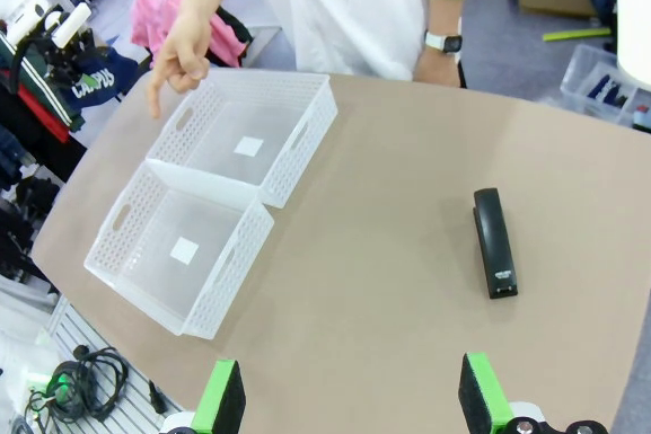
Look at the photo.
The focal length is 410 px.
The stapler — how long is it? Measure in inches. Reply in plain English.
The actual length of the stapler is close to 4.8 inches.
Estimate the distance between the camera and the stapler. Measure in inches. Reply in plain English.
The picture puts the stapler at a depth of 16.5 inches.
